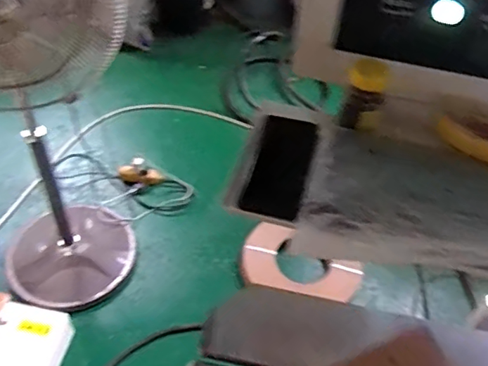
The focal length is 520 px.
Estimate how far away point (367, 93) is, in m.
0.654
